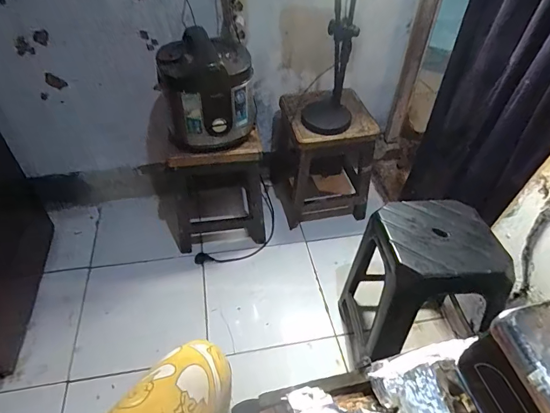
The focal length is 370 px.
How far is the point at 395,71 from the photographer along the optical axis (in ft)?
4.878

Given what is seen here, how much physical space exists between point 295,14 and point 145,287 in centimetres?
106.8

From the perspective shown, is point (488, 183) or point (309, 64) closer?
point (488, 183)

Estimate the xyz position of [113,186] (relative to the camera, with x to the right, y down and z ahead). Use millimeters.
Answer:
(-745, -90, 1716)

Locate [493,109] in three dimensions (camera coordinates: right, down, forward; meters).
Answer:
(0.617, -0.273, 1.051)

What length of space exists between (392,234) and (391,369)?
42.5 centimetres

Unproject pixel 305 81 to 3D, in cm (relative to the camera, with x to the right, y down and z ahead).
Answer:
(12.2, -50.3, 150.1)

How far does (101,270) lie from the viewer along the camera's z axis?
1406 millimetres

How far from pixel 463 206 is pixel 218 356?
0.721 metres

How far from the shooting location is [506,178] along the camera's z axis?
3.340 ft

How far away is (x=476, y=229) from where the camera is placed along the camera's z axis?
0.896m

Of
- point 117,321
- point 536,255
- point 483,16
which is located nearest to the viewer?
point 536,255

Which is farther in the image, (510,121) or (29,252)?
(29,252)

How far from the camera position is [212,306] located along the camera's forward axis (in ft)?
4.250

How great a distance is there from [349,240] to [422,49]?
2.616 feet

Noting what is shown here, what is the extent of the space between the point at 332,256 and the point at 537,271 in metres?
0.692

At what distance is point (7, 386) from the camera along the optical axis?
1100 millimetres

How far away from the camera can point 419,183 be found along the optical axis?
1378 mm

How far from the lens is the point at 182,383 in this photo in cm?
54.6

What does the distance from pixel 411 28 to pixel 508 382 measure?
1.326m

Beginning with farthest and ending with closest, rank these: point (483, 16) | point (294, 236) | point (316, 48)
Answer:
point (294, 236) → point (316, 48) → point (483, 16)

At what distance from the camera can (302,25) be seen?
1260mm

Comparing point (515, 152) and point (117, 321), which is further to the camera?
point (117, 321)
